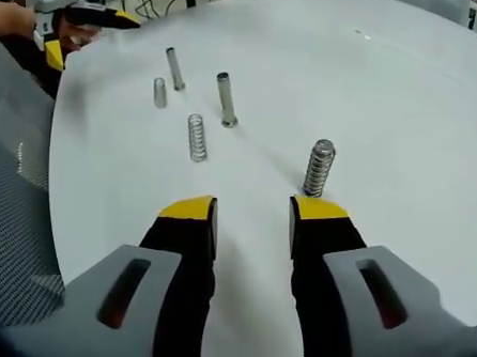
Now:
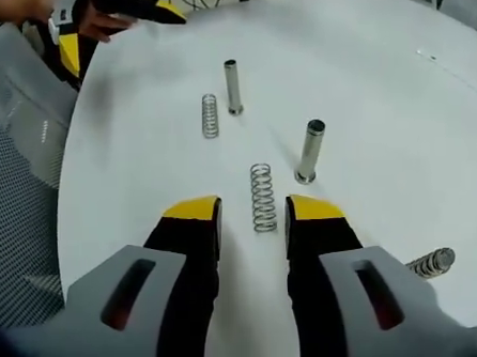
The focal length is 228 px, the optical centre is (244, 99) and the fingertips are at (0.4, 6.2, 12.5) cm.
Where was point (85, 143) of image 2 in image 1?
[68, 145]
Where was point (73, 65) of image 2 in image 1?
[60, 64]
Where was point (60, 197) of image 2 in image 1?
[50, 199]
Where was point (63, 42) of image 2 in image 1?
[49, 47]
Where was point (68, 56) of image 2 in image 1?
[55, 57]
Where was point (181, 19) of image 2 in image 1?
[137, 25]
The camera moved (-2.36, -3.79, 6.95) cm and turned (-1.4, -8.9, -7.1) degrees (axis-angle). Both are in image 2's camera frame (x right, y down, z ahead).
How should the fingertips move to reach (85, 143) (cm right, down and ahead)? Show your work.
Match in image 1: (68, 145)
Lens distortion: too large to triangulate
Estimated depth: about 20.8 cm
Right of the camera: about -18.1 cm
Down from the camera: about 5.0 cm
Offset = (right, down, depth) - fingertips = (-18.1, 5.0, 20.8) - (0.4, 6.2, 12.5) = (-18.5, -1.2, 8.3) cm
Would closing now pinch that exact spot? no
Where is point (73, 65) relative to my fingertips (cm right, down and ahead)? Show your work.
Match in image 1: (60, 64)
Lens distortion: too large to triangulate
Estimated depth: about 15.4 cm
Right of the camera: about -14.8 cm
Down from the camera: about -2.9 cm
Offset = (right, down, depth) - fingertips = (-14.8, -2.9, 15.4) - (0.4, 6.2, 12.5) = (-15.2, -9.1, 2.9) cm
Would closing now pinch that exact spot? no
